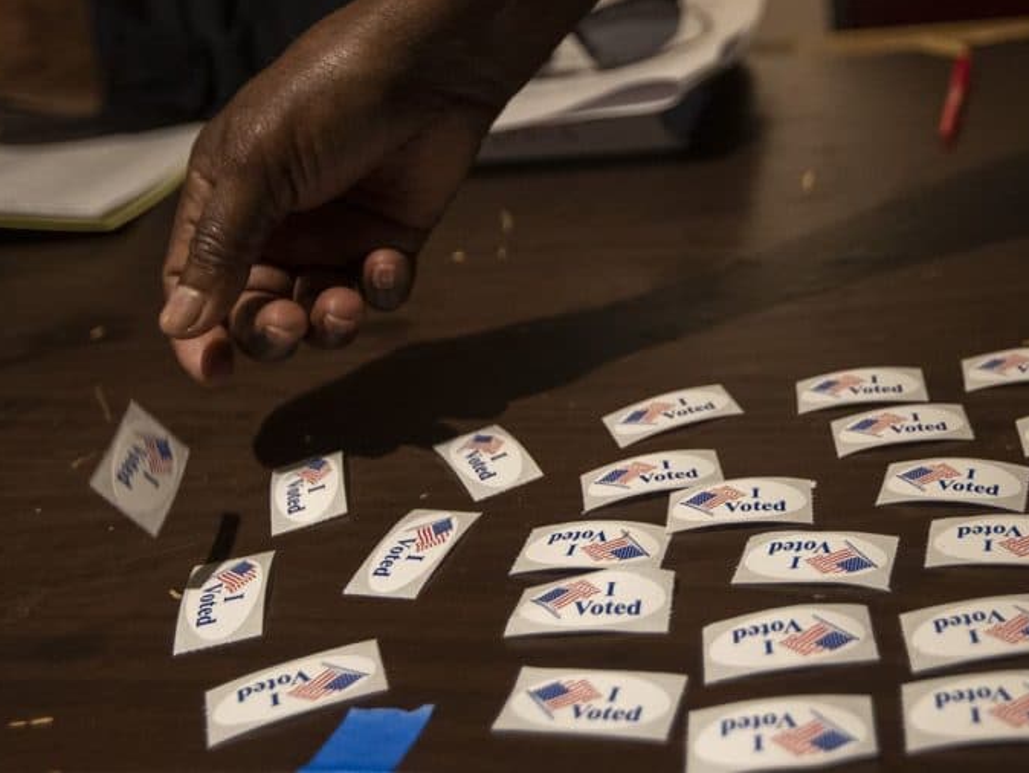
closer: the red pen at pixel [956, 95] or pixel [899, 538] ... pixel [899, 538]
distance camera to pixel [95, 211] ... 101.1 cm
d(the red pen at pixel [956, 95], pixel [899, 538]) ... 44.6 cm
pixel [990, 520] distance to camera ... 67.7 cm
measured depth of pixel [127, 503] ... 74.7 cm
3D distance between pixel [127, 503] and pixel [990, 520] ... 31.5 cm
